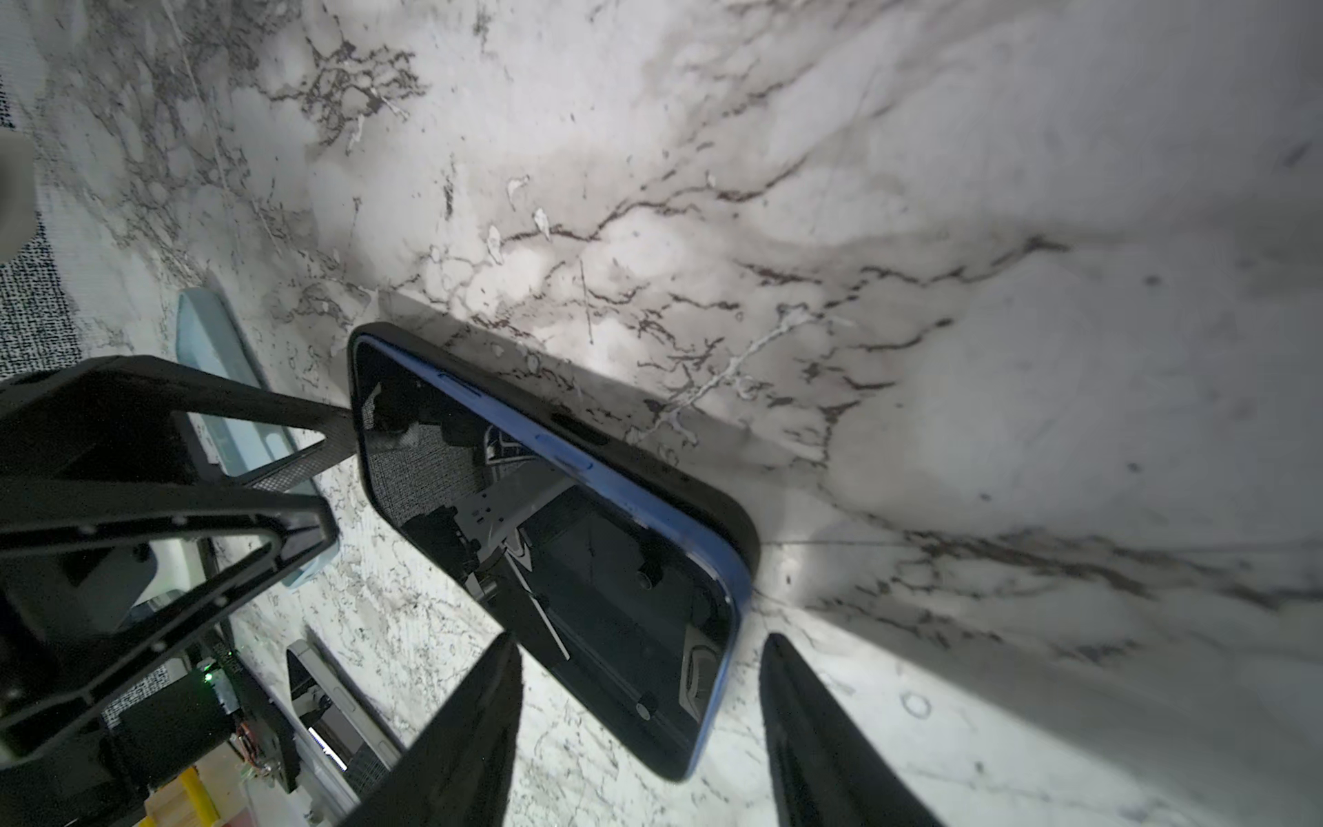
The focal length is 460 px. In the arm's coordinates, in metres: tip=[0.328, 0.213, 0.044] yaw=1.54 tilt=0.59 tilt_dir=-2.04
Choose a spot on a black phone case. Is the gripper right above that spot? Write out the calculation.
Black phone case: pixel (691, 495)
Where the gripper would land: (665, 626)
Error right in the image ≈ 0.002 m
Error up in the image ≈ 0.027 m
Image right, in the arm's axes = (cos(yaw), sin(yaw)) = (cos(1.54), sin(1.54)) = (0.031, 1.000)
Image up, in the arm's axes = (-sin(yaw), cos(yaw)) = (-1.000, 0.031)
Move = error right * image right + error up * image up = 0.002 * (0.031, 1.000) + 0.027 * (-1.000, 0.031) = (-0.027, 0.003) m
New position = tip + move = (0.328, 0.213) + (-0.027, 0.003) = (0.301, 0.216) m
Length of the move = sqrt((-0.027)^2 + 0.003^2) = 0.027 m
Lined up (within 0.02 m)? 0.027 >= 0.02, so no
